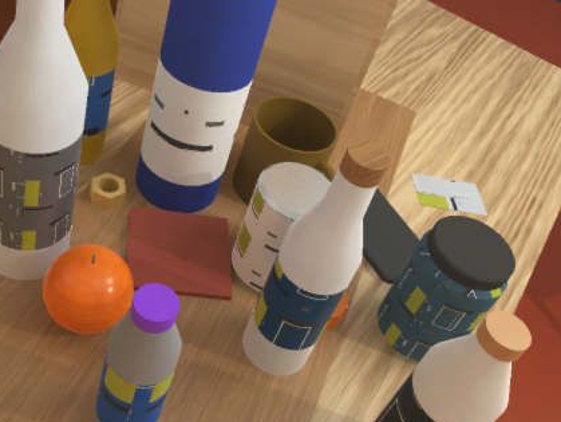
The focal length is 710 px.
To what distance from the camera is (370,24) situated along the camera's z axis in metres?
0.731

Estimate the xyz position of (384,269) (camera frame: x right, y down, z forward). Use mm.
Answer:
(106, 60, 730)

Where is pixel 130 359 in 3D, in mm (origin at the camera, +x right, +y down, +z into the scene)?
(-98, 97, 458)

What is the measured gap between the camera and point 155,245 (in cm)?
66.7

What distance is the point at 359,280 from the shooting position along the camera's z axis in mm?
723

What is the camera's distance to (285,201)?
0.605 meters

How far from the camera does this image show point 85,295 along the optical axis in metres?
0.542

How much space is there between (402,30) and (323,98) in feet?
1.309

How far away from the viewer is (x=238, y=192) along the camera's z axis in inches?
29.66

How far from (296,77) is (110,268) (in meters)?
0.340

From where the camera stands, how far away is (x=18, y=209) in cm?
54.3

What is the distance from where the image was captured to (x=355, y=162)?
1.541ft
